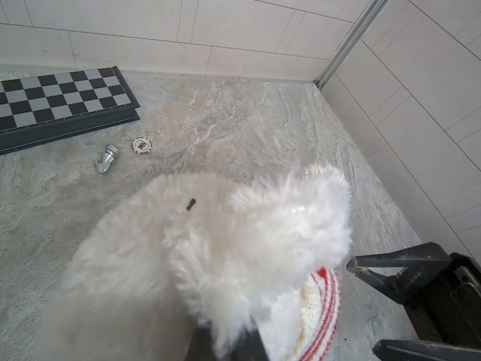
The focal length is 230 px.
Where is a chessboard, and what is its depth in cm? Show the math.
Position in the image: (31, 110)
Edge pixels: (49, 75), (65, 137)
Apparent size = sqrt((65 - 49)^2 + (137 - 75)^2) = 64 px
Real size: about 12.5 cm
Distance from the camera = focal length * real size / apparent size = 230 * 12.5 / 64 = 44.9 cm
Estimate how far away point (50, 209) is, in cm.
37.3
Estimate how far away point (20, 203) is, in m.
0.364
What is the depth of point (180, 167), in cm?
48.8
